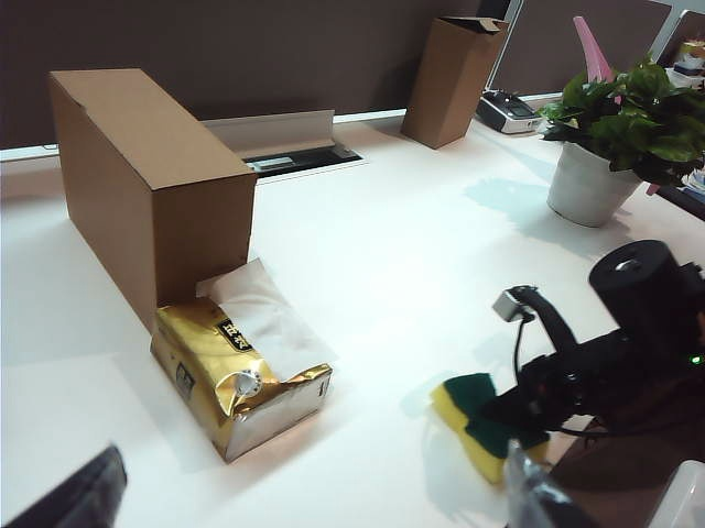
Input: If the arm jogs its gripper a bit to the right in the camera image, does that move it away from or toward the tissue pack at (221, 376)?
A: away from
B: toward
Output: A
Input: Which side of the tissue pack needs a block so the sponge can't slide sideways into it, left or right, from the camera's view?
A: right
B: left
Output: A
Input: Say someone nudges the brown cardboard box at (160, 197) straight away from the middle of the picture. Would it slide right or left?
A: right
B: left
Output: B
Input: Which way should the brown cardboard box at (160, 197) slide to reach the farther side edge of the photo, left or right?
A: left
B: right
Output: B
